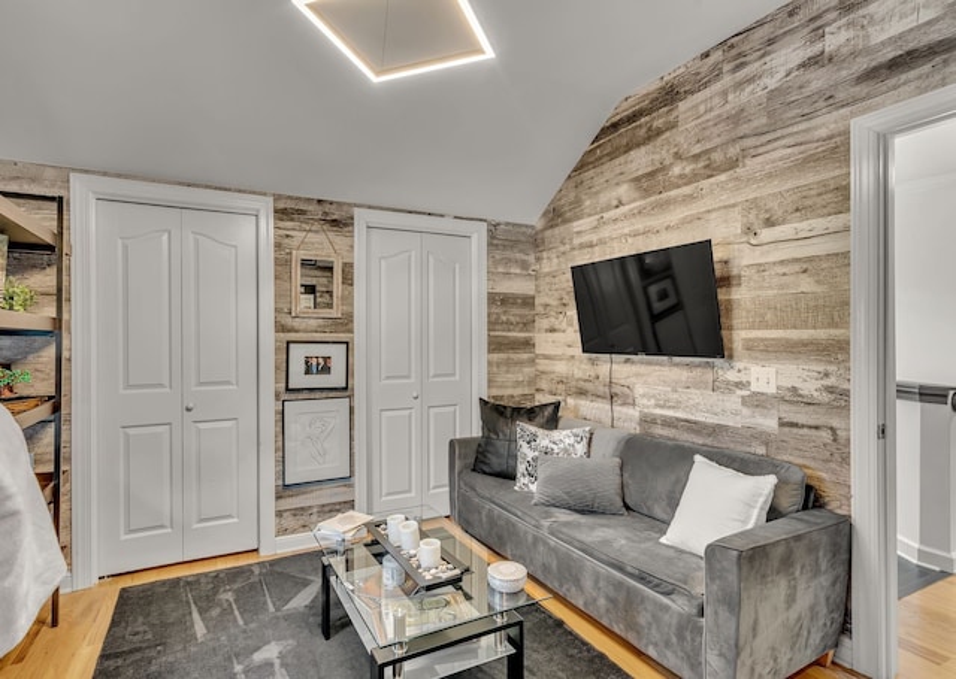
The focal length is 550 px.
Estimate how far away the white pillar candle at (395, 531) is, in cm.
240.5
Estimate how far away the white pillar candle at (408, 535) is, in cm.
230.5
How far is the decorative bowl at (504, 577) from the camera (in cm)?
202.0
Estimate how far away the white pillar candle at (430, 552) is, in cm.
217.4
